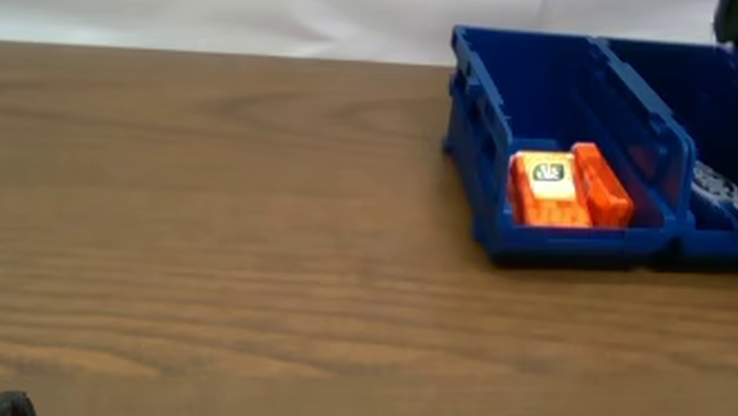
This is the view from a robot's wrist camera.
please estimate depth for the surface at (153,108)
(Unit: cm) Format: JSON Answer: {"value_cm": 50.5}
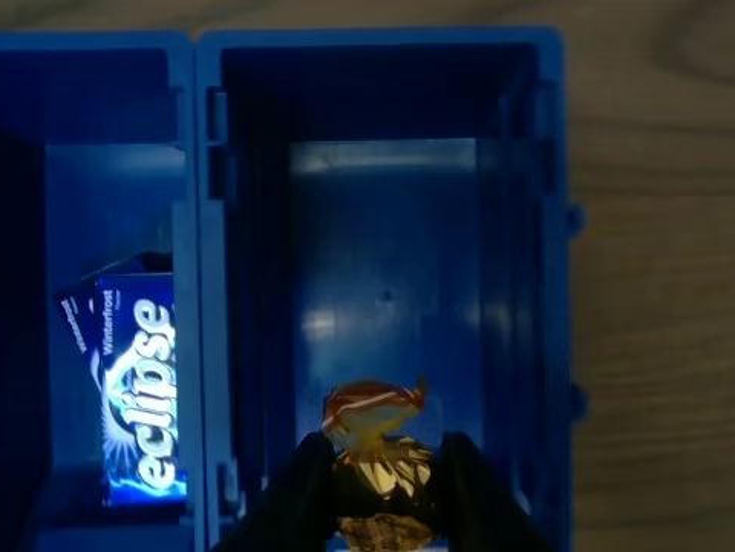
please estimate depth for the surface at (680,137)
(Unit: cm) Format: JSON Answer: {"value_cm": 21.5}
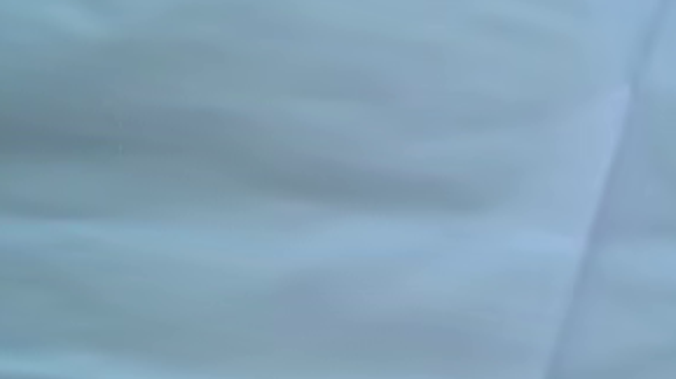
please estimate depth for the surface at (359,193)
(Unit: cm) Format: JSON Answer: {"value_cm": 51.2}
